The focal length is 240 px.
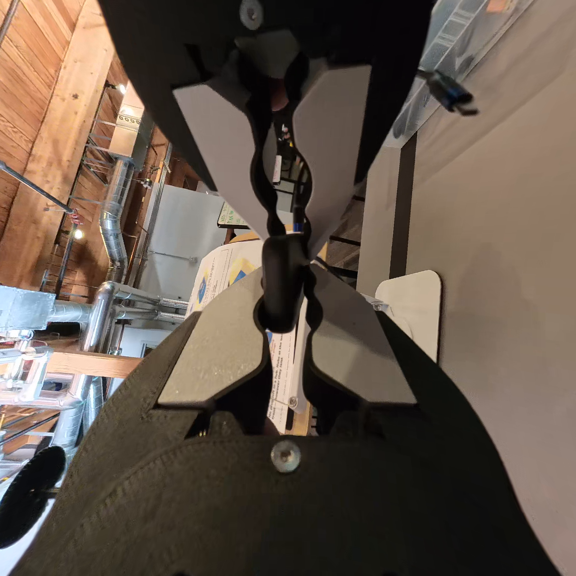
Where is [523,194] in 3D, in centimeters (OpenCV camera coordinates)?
(23.9, -9.5, 24.5)

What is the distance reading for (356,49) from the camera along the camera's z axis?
69 millimetres

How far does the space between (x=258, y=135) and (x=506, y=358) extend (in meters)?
0.294

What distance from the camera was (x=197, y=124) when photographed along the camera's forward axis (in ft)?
0.294

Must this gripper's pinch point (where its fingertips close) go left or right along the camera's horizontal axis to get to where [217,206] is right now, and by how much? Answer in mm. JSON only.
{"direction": "left", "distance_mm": 1379}

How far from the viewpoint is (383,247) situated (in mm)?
498

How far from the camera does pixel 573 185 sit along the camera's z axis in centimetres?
20.6

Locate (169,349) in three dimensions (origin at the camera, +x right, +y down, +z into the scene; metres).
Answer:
(-0.038, 0.020, 0.077)

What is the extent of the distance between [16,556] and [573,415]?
12.557 ft

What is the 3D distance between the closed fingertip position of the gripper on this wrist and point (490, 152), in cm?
32.1

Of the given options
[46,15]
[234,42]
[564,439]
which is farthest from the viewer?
[46,15]

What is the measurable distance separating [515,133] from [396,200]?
0.713 feet

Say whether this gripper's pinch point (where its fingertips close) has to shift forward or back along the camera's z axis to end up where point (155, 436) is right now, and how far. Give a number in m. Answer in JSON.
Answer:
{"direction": "back", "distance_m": 0.087}

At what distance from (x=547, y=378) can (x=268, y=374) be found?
0.260 metres

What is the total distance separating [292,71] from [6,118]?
12.273 feet

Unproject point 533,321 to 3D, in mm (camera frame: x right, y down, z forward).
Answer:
(221, 30, 218)

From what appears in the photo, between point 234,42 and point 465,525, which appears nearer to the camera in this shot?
point 465,525

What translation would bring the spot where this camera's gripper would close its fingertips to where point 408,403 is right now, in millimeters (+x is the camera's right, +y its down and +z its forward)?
(31, 40, -80)

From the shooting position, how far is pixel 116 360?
236.6 centimetres

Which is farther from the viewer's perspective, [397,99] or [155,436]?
[397,99]

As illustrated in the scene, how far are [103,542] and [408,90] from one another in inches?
5.05

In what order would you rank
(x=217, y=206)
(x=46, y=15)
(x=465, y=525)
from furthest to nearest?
1. (x=217, y=206)
2. (x=46, y=15)
3. (x=465, y=525)

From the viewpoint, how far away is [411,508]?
4.2 centimetres

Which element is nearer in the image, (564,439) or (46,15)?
(564,439)

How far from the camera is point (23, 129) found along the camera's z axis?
243.8 cm

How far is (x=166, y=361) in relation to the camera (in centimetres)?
7.3

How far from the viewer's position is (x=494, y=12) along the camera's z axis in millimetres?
281
